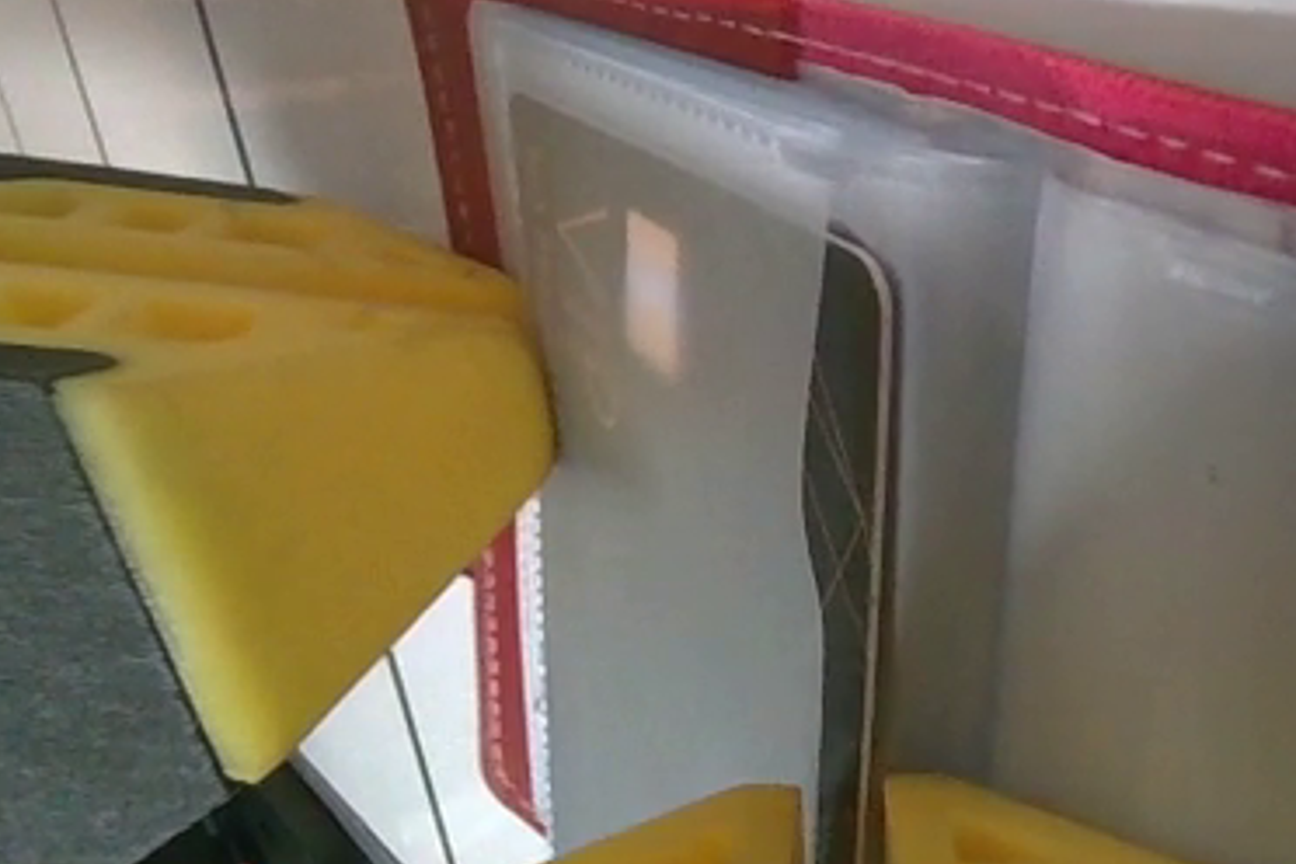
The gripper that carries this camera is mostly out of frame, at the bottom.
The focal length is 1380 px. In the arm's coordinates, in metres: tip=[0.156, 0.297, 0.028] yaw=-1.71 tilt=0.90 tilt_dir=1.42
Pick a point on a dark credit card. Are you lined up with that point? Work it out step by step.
Dark credit card: pixel (851, 506)
Where the gripper would land if lowered vertically: (944, 786)
Gap right in the image ≈ -0.006 m
Gap up in the image ≈ 0.022 m
Image right, in the arm's axes = (cos(yaw), sin(yaw)) = (cos(-1.71), sin(-1.71)) = (-0.139, -0.990)
Image up, in the arm's axes = (-sin(yaw), cos(yaw)) = (0.990, -0.139)
Move = gap right * image right + gap up * image up = -0.006 * (-0.139, -0.990) + 0.022 * (0.990, -0.139) = (0.023, 0.003) m
Target = tip + move = (0.156, 0.297) + (0.023, 0.003) = (0.179, 0.300) m
Distance to move = sqrt(0.023^2 + 0.003^2) = 0.023 m
Lined up (within 0.02 m)? 0.023 >= 0.02, so no
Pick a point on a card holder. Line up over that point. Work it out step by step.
Card holder: pixel (1158, 123)
Where the gripper would land if lowered vertically: (944, 786)
Gap right in the image ≈ 0.009 m
Gap up in the image ≈ 0.051 m
Image right, in the arm's axes = (cos(yaw), sin(yaw)) = (cos(-1.71), sin(-1.71)) = (-0.139, -0.990)
Image up, in the arm's axes = (-sin(yaw), cos(yaw)) = (0.990, -0.139)
Move = gap right * image right + gap up * image up = 0.009 * (-0.139, -0.990) + 0.051 * (0.990, -0.139) = (0.049, -0.016) m
Target = tip + move = (0.156, 0.297) + (0.049, -0.016) = (0.205, 0.281) m
Distance to move = sqrt(0.049^2 + (-0.016)^2) = 0.052 m
Lined up before the move (within 0.02 m)? 0.052 >= 0.02, so no
